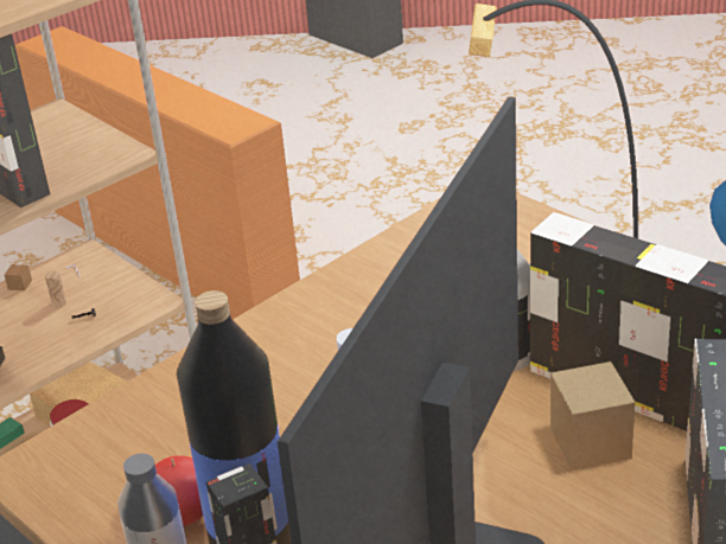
does the spot at pixel x=121, y=404 sit closer to the lens than the spot at pixel x=439, y=475 does
(yes/no) no
The box at x=643, y=312 from the bottle at x=230, y=410, distance (m)? approximately 0.48 m
How far back from the lens is the box at x=643, y=312 (m)? approximately 1.43 m
How far is it from the spot at pixel x=294, y=280 over to the spot at pixel x=575, y=294 (m)? approximately 1.38 m
Less than 3 m from the camera: is that where the spot at pixel x=278, y=403 is? (yes/no) yes
what depth is the bottle at x=230, y=410 at
Measure in m. approximately 1.23 m
Range to the spot at pixel x=294, y=280 (m)? approximately 2.81 m
